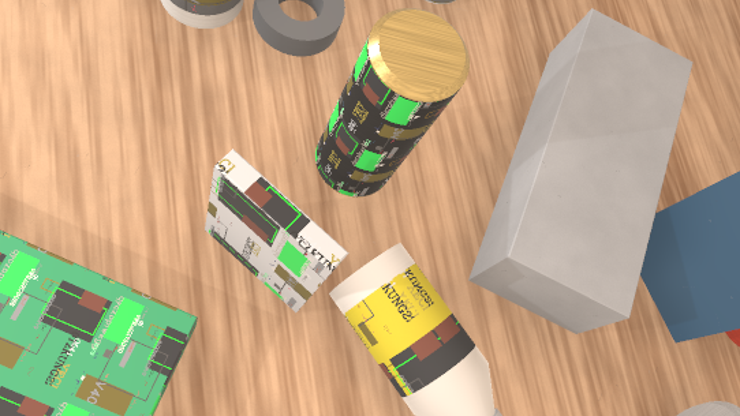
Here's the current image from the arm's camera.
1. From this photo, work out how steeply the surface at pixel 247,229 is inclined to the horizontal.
90 degrees
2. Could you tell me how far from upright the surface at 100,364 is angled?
90 degrees
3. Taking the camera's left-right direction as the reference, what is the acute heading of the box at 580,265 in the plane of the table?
68 degrees
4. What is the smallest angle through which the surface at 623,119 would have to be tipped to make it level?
0 degrees
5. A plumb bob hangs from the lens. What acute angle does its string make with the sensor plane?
63 degrees
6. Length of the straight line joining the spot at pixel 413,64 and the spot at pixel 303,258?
4.3 in
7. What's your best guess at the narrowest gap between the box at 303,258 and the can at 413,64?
2.5 in
